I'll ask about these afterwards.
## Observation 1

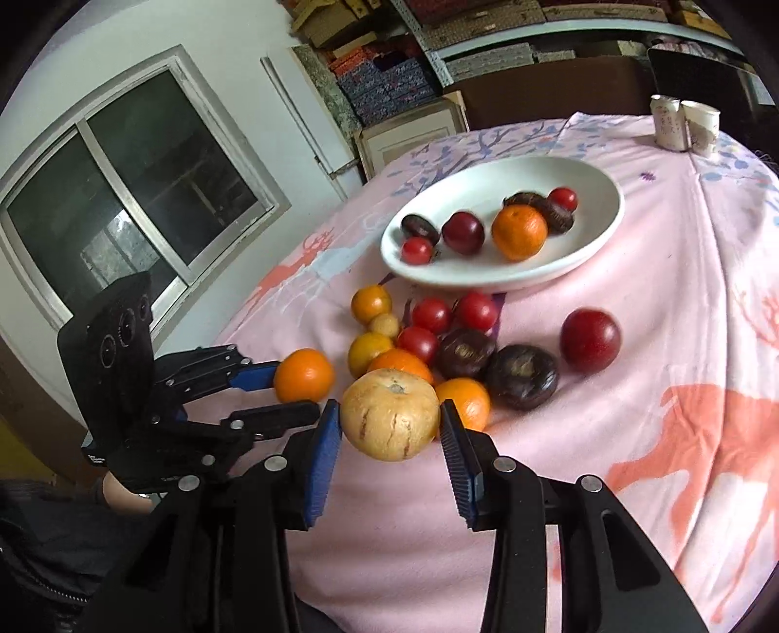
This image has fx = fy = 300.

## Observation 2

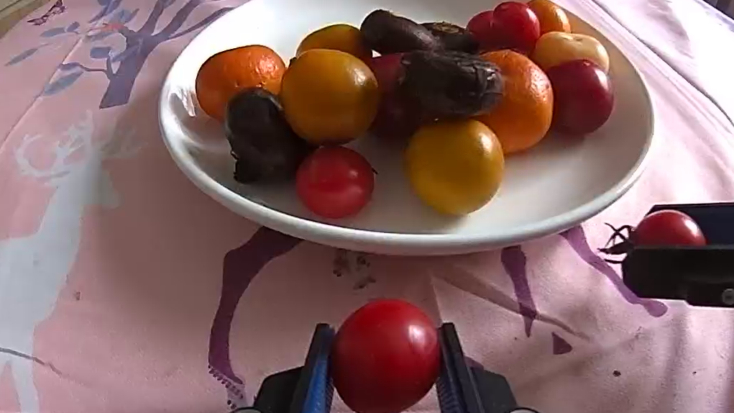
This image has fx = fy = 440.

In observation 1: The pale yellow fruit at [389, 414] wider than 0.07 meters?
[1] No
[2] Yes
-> 1
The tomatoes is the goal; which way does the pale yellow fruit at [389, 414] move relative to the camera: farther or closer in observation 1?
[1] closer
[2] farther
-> 2
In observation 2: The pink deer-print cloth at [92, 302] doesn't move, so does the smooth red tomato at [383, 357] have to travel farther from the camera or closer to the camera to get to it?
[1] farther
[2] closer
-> 1
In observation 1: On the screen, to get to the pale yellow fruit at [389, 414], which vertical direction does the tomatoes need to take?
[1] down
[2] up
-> 1
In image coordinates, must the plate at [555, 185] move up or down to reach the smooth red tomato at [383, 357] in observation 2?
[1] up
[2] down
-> 2
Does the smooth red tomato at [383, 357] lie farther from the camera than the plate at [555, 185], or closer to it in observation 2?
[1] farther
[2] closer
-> 2
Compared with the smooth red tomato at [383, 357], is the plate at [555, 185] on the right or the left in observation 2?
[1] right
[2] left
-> 1
